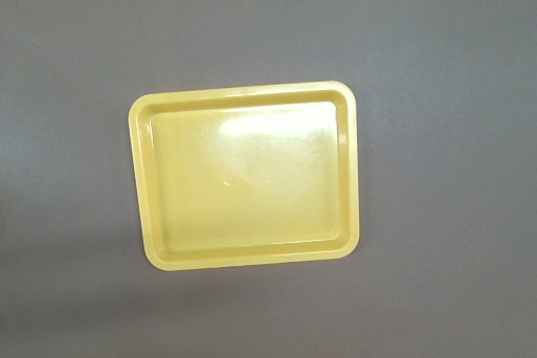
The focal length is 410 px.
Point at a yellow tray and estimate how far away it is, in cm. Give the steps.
Position in the image: (246, 170)
Endpoints: (137, 183), (355, 168)
Apparent span = sqrt((355 - 137)^2 + (183 - 168)^2) = 219 px
Real span ≈ 32.9 cm
Depth = focal length * real span / apparent span = 410 * 32.9 / 219 = 61.6 cm
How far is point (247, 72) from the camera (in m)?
0.60
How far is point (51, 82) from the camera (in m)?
0.60
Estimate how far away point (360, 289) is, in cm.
66.5
